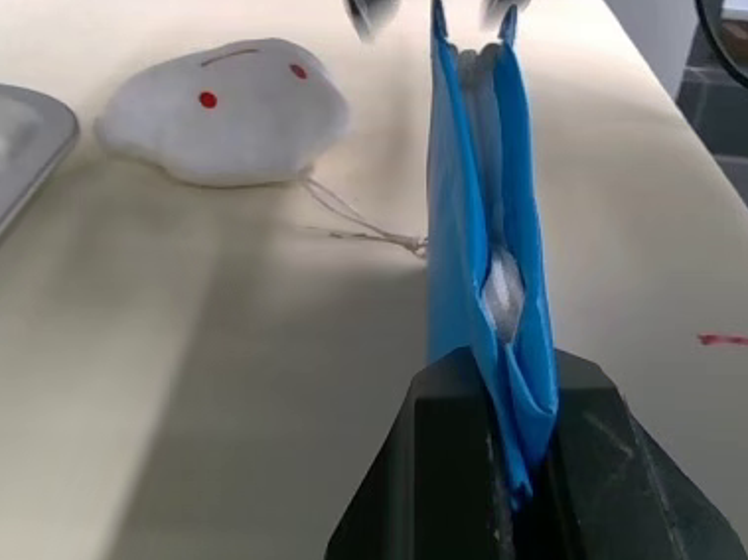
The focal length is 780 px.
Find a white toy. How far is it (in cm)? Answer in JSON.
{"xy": [245, 113], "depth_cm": 28.6}
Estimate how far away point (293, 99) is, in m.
0.291
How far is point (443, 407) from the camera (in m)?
0.073
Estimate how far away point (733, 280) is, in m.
0.267
